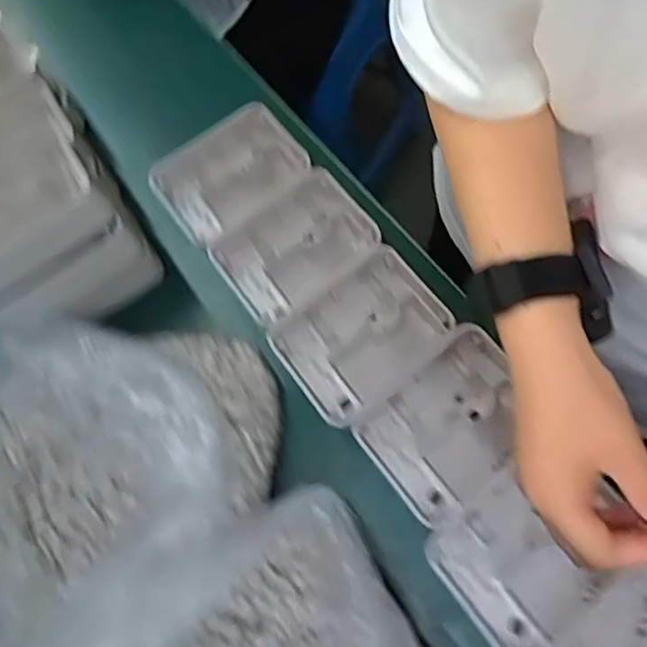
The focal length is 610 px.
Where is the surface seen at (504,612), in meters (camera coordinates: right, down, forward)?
(0.127, 0.198, 0.442)

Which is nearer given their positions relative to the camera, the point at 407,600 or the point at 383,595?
the point at 383,595

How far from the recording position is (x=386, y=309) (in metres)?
0.528

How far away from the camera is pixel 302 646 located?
38.8 cm

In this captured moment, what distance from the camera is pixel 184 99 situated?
759 mm

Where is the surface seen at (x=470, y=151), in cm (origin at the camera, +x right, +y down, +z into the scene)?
(7.4, -8.6, 29.3)

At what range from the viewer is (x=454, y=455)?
18.59 inches

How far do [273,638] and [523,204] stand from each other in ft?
0.967

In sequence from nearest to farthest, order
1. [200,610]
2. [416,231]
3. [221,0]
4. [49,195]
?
[200,610] → [49,195] → [221,0] → [416,231]

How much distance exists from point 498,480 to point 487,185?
0.792 ft

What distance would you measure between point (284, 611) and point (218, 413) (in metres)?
0.134

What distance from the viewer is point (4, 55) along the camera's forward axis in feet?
1.949

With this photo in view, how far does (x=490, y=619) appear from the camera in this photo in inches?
17.40

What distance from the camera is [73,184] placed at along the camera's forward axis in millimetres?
464

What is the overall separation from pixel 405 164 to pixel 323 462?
0.930m

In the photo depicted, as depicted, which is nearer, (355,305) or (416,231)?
(355,305)

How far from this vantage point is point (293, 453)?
518mm

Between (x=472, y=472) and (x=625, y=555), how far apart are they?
0.589ft

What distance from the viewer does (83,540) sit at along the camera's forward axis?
1.586 ft

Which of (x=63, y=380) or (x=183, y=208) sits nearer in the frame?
(x=63, y=380)

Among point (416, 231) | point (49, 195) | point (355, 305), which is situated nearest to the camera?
point (49, 195)

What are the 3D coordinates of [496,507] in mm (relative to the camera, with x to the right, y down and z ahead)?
(125, 131, 449)
